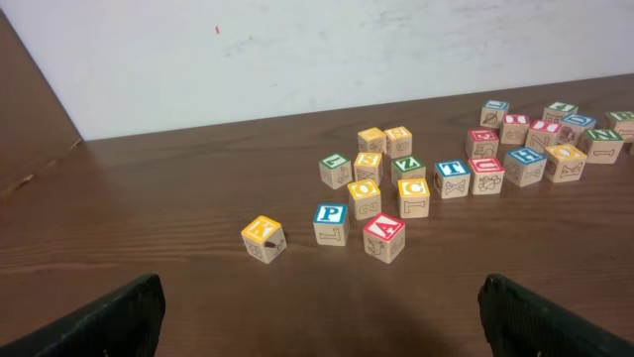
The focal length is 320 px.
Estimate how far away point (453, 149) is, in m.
0.441
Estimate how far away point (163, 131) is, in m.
0.650
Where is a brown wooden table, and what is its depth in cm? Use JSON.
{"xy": [149, 218], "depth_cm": 41.1}
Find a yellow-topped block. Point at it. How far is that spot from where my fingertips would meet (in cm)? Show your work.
Where the fingertips would meet: at (316, 292), depth ≈ 9.5 cm
Yellow-topped block: at (264, 238), depth ≈ 30.6 cm
Forward = object depth − fingertip depth = 30.6 − 9.5 = 21.1 cm
Right of the fingertips ≈ -5.2 cm
Down from the fingertips ≈ 2.3 cm
Total distance = √(forward² + right² + down²) = √(21.1² + (-5.2)² + 2.3²) = 21.9 cm
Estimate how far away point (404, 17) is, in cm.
51.9
